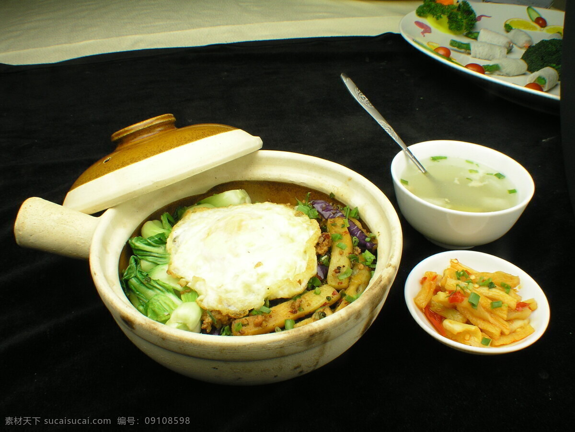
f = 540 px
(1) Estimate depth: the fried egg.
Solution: 36.2 cm
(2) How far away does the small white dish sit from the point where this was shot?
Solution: 40.3 cm
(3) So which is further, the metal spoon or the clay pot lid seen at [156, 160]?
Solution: the metal spoon
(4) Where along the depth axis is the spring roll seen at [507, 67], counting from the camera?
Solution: 62.8 cm
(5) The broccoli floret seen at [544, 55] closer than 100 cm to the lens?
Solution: yes
